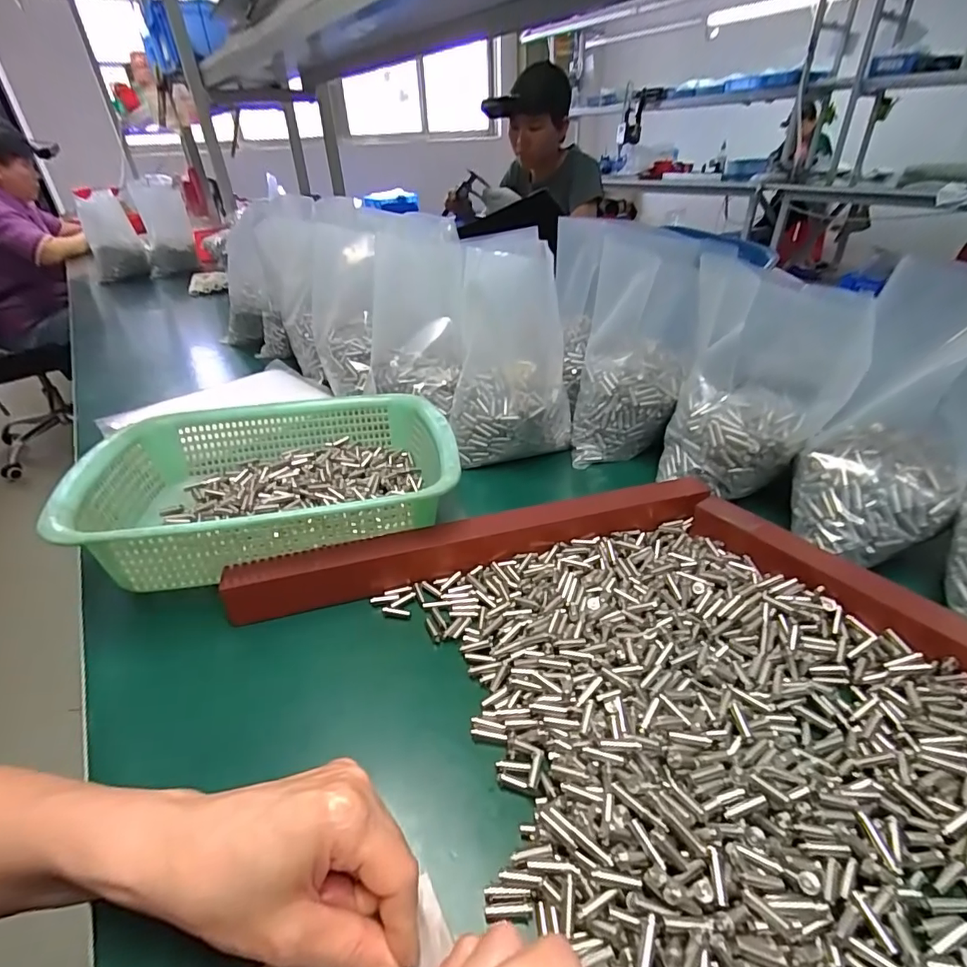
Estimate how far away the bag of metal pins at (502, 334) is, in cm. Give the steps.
Edge pixels: (491, 235), (514, 459)
True span ≈ 24.8 cm
Span in pixels = √((514 - 491)² + (459 - 235)²) = 225 px
Focal length ≈ 500 px
Depth = focal length × true span / span in pixels = 500 × 24.8 / 225 = 55.1 cm
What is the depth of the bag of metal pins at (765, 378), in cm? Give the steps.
Edge pixels: (784, 273), (733, 500)
True span ≈ 21.1 cm
Span in pixels = √((784 - 733)² + (500 - 273)²) = 233 px
Depth = focal length × true span / span in pixels = 500 × 21.1 / 233 = 45.3 cm
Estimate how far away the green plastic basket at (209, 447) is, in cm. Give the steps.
Edge pixels: (36, 527), (461, 466)
True span ≈ 39.0 cm
Span in pixels = √((461 - 36)² + (527 - 466)²) = 429 px
Depth = focal length × true span / span in pixels = 500 × 39.0 / 429 = 45.5 cm
